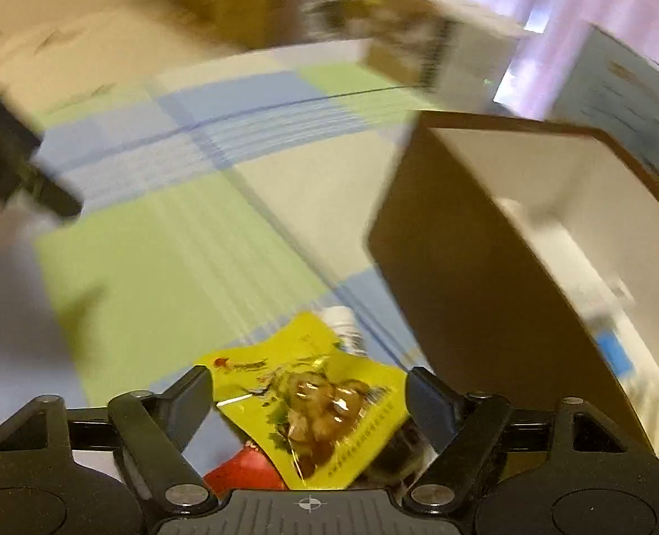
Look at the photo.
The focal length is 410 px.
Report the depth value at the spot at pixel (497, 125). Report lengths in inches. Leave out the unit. 10.7
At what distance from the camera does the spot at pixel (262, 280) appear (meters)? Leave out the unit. 0.266
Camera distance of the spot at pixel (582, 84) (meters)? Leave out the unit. 0.360
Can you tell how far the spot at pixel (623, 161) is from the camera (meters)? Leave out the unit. 0.317
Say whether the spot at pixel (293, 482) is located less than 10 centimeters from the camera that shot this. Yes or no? No.
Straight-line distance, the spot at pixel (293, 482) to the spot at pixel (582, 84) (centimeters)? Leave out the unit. 45.2
